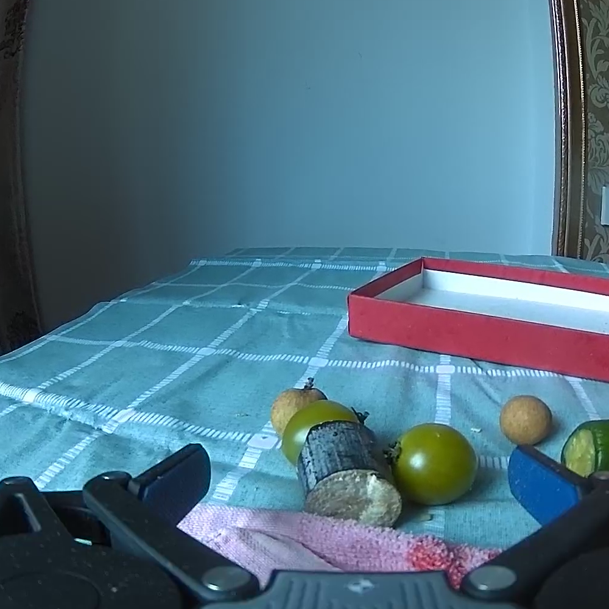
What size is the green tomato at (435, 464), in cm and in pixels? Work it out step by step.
True size ≈ 3.3 cm
Endpoints: (435, 423), (435, 504)
Size in pixels = 504 − 423 = 81 px
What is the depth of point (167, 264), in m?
0.939
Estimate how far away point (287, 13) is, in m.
0.789
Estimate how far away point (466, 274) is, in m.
0.485
